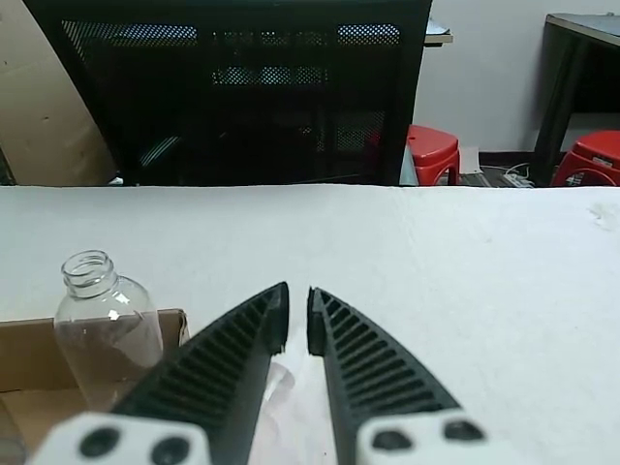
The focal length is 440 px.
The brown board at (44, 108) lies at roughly 1238 millimeters from the camera.
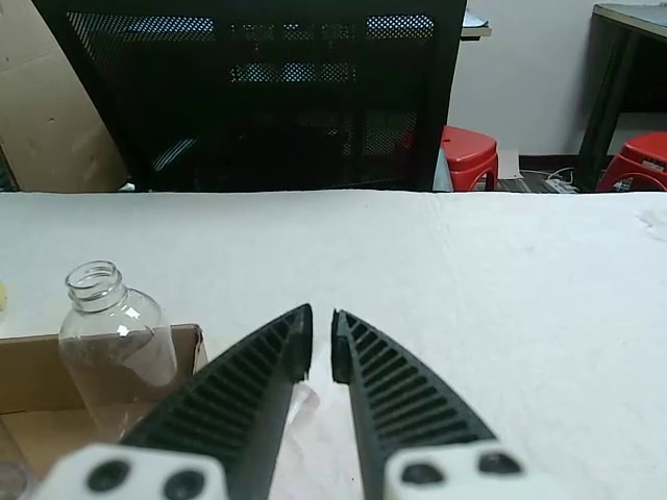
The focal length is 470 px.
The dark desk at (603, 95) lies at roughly 2024 millimeters from the camera.
